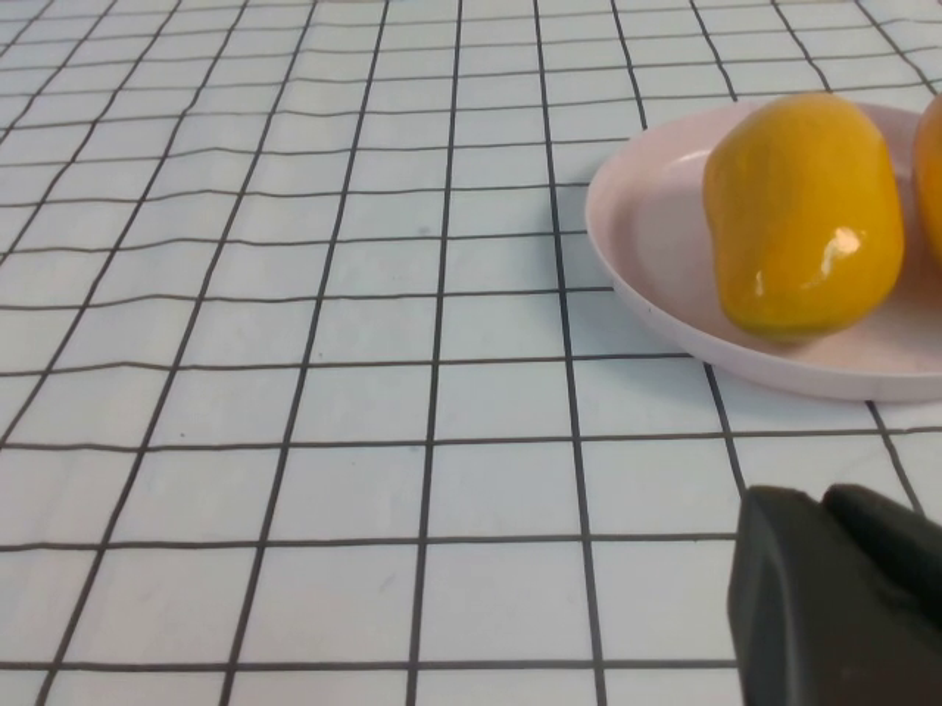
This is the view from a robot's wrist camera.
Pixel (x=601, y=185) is 1.7 cm above the table.
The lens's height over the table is 21.7 cm.
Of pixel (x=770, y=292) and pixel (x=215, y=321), pixel (x=770, y=292) is higher.
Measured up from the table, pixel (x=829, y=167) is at 5.8 cm.
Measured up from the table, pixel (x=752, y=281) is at 3.7 cm.
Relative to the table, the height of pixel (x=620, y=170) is 1.6 cm.
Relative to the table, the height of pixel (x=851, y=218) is 5.1 cm.
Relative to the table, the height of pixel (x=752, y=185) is 5.0 cm.
